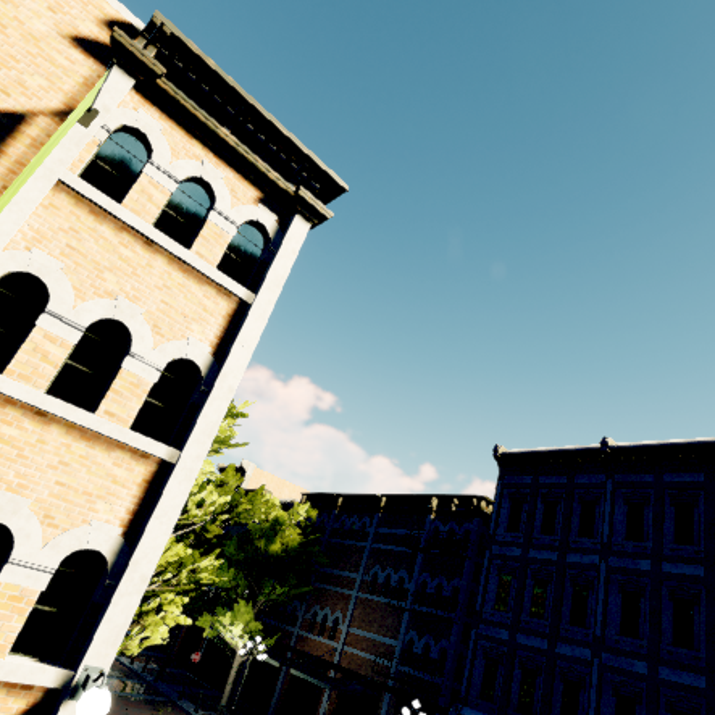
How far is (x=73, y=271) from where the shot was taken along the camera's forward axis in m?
6.58

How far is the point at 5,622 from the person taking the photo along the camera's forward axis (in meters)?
5.59

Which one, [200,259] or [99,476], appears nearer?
[99,476]

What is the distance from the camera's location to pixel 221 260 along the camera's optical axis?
26.3ft

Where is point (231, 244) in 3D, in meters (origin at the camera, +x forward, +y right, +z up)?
(8.16, -1.87, 1.72)

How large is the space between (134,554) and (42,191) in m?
4.32

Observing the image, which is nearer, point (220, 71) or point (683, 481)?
point (220, 71)

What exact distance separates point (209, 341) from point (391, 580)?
21615 mm

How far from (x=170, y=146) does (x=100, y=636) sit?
6.26m

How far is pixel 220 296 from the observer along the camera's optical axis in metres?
7.69

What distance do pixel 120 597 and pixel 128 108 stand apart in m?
6.18

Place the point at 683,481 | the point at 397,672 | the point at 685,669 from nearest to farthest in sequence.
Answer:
the point at 685,669 < the point at 683,481 < the point at 397,672

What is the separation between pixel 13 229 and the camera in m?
6.14

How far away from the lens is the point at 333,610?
27584mm

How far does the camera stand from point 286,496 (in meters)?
45.1

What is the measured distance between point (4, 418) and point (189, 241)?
3240 millimetres

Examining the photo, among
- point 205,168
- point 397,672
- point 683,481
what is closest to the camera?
point 205,168

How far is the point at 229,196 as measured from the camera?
26.5 feet

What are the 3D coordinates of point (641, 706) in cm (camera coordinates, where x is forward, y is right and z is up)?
(1432, 844, -1033)

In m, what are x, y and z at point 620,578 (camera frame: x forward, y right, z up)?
(16.50, 8.94, -7.48)

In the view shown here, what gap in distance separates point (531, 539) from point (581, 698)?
548cm

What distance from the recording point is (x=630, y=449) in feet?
58.2
